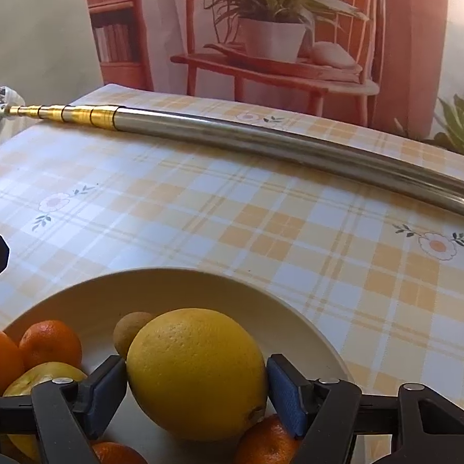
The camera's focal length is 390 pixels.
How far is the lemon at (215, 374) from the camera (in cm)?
12.7
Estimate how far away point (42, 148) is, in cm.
42.5
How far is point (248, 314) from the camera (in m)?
0.201
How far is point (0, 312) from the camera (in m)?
0.245
